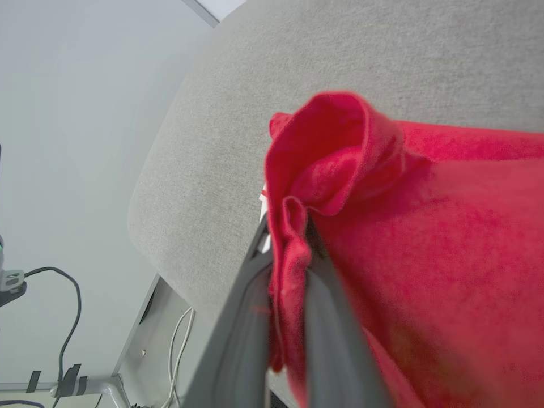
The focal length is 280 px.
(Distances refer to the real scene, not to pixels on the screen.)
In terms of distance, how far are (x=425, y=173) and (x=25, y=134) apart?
3.089ft

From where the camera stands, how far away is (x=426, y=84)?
0.565 ft

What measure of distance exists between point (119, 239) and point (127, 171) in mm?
229

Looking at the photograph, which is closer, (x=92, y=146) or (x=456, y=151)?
(x=456, y=151)

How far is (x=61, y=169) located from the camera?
0.79 metres

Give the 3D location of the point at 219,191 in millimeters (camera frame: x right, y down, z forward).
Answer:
(-57, -14, 303)

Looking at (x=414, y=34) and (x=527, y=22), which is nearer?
(x=527, y=22)

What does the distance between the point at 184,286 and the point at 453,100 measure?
29.3cm

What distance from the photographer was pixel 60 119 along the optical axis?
0.76 meters

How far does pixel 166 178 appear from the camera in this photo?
0.42 metres

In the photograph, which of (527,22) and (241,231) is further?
(241,231)

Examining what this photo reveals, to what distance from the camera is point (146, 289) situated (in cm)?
100.5

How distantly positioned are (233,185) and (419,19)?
20.9 cm

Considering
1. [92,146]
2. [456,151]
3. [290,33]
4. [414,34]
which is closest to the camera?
[456,151]

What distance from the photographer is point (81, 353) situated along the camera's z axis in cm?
89.0

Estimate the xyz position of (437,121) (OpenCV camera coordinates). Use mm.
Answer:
(98, -49, 159)

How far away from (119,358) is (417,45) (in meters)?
1.28

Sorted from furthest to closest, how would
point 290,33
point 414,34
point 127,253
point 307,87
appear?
point 127,253, point 290,33, point 307,87, point 414,34

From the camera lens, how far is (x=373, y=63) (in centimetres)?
20.9

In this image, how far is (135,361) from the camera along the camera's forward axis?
3.405 ft

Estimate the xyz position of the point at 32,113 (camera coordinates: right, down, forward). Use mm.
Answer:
(-616, -233, 713)

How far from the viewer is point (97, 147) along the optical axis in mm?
827

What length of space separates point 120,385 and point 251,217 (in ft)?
3.79
